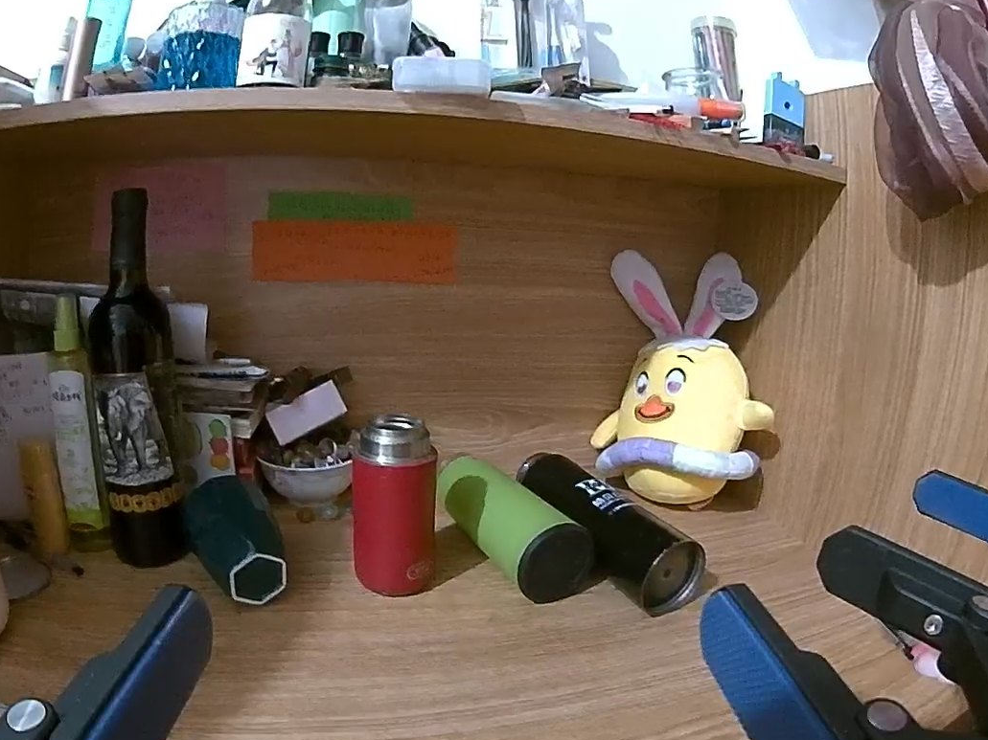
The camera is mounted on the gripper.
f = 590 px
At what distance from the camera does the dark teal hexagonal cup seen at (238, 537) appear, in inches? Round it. 15 in
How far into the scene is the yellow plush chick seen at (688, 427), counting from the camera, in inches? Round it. 22 in
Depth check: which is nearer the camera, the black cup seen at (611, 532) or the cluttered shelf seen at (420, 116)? The cluttered shelf
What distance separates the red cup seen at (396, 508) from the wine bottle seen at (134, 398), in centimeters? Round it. 21 cm
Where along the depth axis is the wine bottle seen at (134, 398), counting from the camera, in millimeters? 387 mm
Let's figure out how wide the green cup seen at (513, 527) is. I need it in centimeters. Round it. 6 cm
